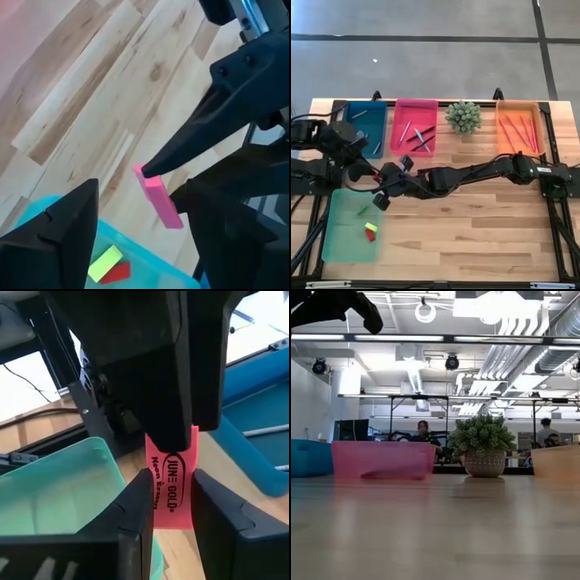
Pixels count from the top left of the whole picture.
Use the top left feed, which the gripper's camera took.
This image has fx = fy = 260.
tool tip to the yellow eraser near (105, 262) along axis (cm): 17.0
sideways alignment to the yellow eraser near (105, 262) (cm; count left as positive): 3.4
